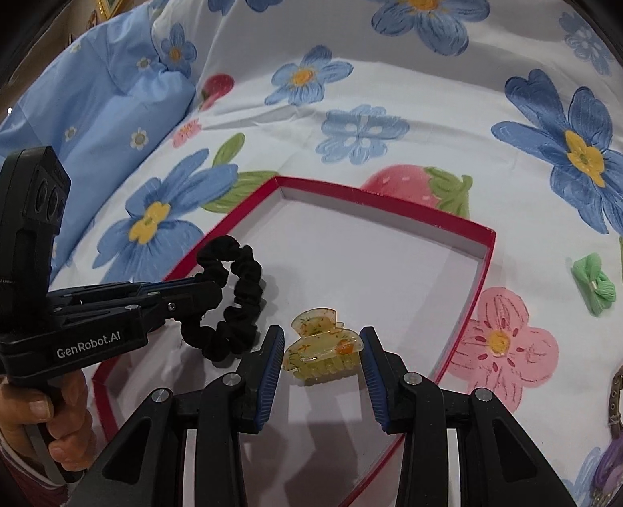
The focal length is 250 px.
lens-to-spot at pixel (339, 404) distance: 11.8 cm
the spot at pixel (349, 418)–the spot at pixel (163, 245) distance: 26.1 cm
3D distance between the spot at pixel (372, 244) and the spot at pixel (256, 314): 10.0 cm
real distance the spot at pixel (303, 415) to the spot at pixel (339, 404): 2.2 cm
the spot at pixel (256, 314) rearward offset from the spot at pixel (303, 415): 5.1 cm
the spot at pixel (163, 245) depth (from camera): 25.4 cm
